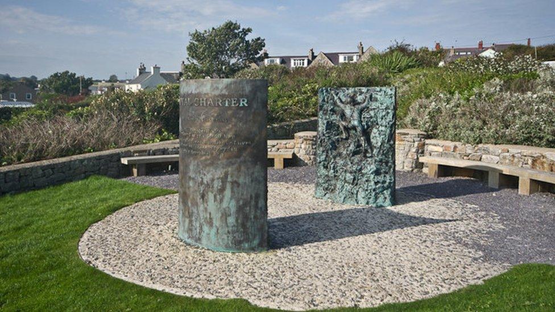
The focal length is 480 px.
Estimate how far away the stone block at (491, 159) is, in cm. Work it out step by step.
Edge pixels: (481, 157), (499, 160)
Real size ≈ 37.7 cm
Apparent size = √((499 - 481)² + (160 - 157)²) = 18 px
Distance = focal length · real size / apparent size = 480 · 37.7 / 18 = 1005.3 cm
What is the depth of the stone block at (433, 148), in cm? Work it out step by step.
Edge pixels: (424, 147), (444, 149)
Real size ≈ 44.9 cm
Apparent size = √((444 - 424)² + (149 - 147)²) = 20 px
Distance = focal length · real size / apparent size = 480 · 44.9 / 20 = 1077.6 cm
